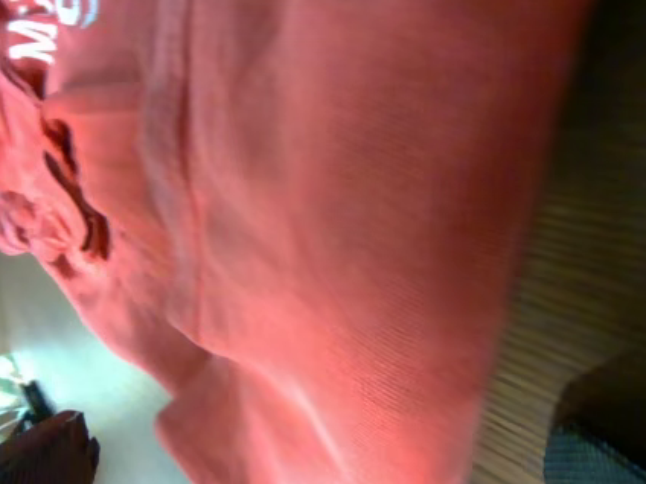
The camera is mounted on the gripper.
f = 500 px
**left or right for the lettered red cloth at 259,145**
left

**Is the lettered red cloth at 259,145 still farther away than 3 inches along the line the tool tip is pointing? (yes/no)**
no

**For the lettered red cloth at 259,145, give the up-or-down offset from the gripper's boresight in the wrist image. Answer in inches. A rough figure will do.**
2 inches up

